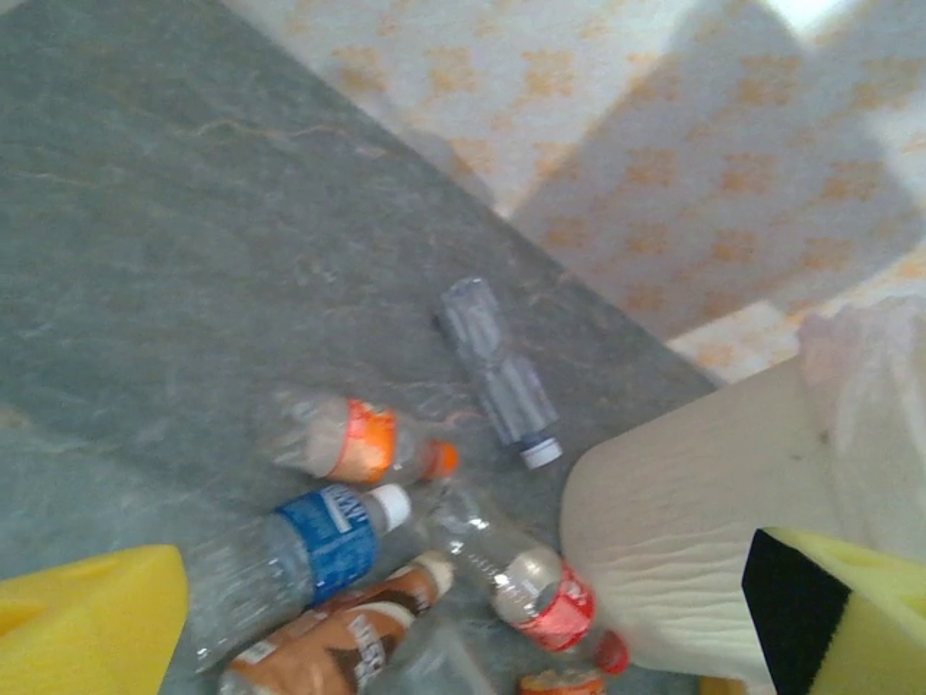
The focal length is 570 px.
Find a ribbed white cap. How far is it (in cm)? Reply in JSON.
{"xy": [391, 495], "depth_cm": 39.6}
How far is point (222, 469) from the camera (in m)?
0.380
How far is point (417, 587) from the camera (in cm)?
38.8
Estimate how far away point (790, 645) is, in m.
0.080
